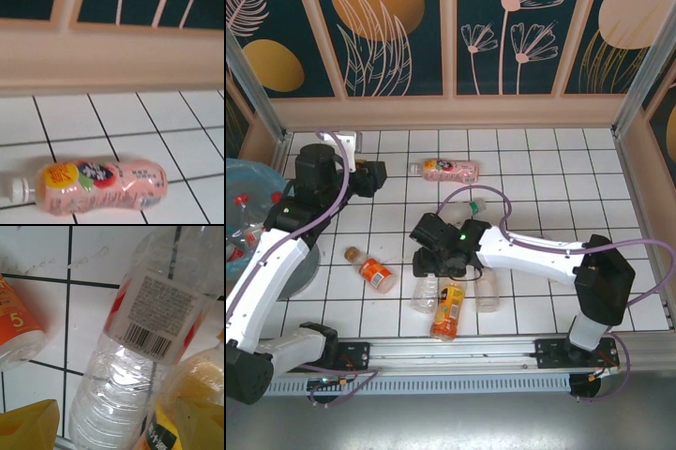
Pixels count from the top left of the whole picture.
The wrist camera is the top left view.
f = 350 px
Judging by the image, how wide do you think the pink-labelled bottle at (94,186) is?
Options: 3.5 centimeters | 6.3 centimeters

6.3 centimeters

How long is the pink-labelled bottle at (94,186) from one end to the other?
Options: 9.4 centimeters | 20.3 centimeters

20.3 centimeters

distance from camera to the pink-labelled bottle at (94,186)?
Options: 41.8 centimeters | 20.5 centimeters

41.8 centimeters

